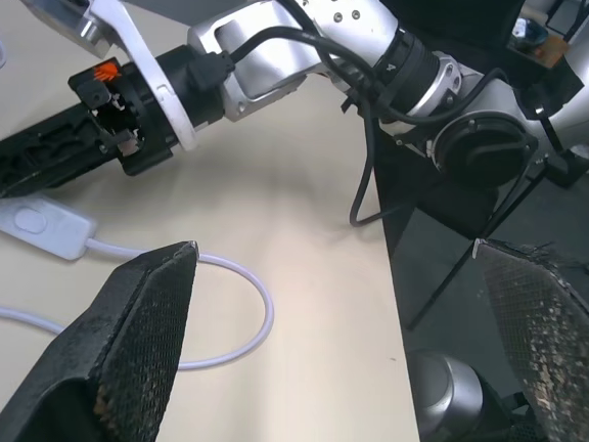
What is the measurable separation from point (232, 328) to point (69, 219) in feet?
0.36

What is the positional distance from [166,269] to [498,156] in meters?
0.25

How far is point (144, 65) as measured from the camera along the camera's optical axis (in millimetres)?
209

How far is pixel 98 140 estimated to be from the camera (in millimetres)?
215

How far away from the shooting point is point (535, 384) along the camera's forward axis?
0.08 m

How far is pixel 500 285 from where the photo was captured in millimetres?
90

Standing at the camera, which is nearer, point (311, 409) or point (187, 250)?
point (187, 250)

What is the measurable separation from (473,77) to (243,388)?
249 millimetres

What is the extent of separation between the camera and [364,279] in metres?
0.29

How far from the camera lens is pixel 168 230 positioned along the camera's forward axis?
0.27 metres

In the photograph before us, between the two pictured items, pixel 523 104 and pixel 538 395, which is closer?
pixel 538 395

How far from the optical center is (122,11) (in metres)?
0.21

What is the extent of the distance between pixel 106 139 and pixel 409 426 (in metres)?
0.23

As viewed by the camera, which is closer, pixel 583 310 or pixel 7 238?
pixel 583 310

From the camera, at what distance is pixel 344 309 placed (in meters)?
0.27

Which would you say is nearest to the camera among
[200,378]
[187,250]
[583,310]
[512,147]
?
[583,310]

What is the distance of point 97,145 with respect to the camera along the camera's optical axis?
0.22 m

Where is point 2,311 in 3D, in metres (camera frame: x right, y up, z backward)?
(-0.139, -0.043, -0.192)

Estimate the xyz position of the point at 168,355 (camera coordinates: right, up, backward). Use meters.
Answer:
(-0.026, -0.027, -0.081)

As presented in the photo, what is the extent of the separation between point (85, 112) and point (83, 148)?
1.9 cm

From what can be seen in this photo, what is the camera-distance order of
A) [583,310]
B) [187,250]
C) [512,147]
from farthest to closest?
[512,147], [187,250], [583,310]

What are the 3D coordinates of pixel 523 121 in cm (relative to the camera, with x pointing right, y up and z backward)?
(15.7, 6.9, -26.9)

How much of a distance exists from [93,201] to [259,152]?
0.15m
